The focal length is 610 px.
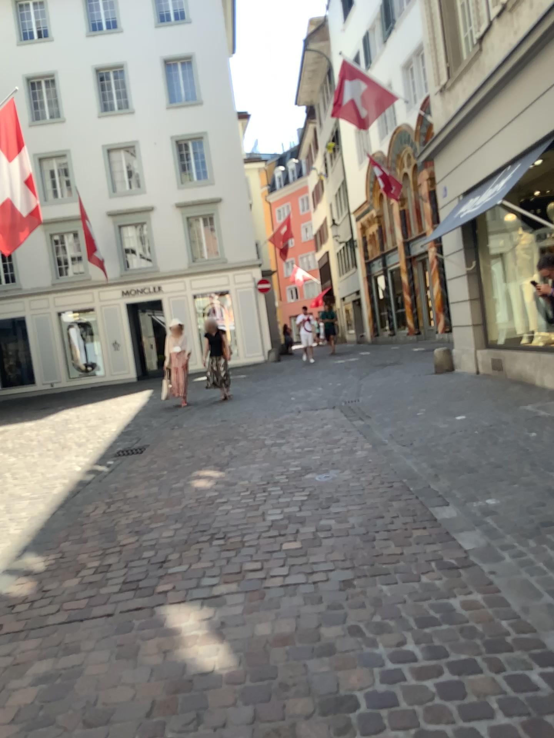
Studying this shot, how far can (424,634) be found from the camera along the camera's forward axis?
2398 millimetres

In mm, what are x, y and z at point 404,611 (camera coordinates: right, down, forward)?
(534, 1037, 2598)

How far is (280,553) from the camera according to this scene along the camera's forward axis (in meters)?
3.38

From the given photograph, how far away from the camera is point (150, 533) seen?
4035 mm

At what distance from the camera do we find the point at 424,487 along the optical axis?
440 centimetres

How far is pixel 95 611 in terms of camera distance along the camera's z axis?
9.78ft

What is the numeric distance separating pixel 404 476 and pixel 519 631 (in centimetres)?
240

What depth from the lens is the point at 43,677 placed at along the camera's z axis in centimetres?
242

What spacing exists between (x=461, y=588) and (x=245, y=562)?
115cm

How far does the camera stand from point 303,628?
2.53 m

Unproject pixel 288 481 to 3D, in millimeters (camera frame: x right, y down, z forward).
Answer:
(83, 913, 4875)

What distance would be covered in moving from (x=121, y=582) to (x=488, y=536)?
200 centimetres

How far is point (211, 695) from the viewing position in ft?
7.01

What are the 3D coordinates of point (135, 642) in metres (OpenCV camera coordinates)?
(-0.60, 1.16, 2.58)

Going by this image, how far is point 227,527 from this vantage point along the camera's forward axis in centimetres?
392
